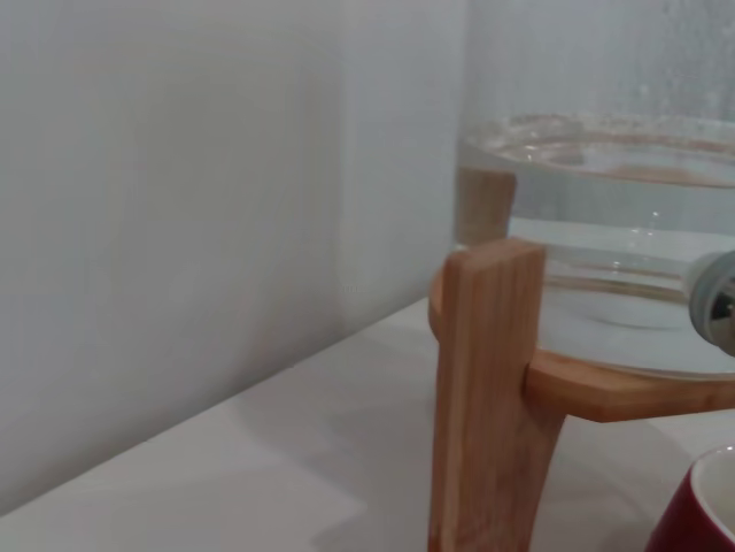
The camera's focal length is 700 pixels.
(1) Between pixel (307, 414) and pixel (495, 280), which is at greater depth?
Solution: Pixel (307, 414).
(2) I want to know how far pixel (33, 145) is from the camera.
Solution: Approx. 28.9 centimetres.
(3) what's the real distance pixel (33, 145) to pixel (448, 96)
Solution: Approx. 30.7 centimetres.
(4) Can you measure pixel (287, 524) to pixel (272, 483)?
Solution: Approx. 3.0 centimetres.
(5) How far is pixel (448, 96) from me, looking through this camera?
Solution: Approx. 51.0 centimetres.
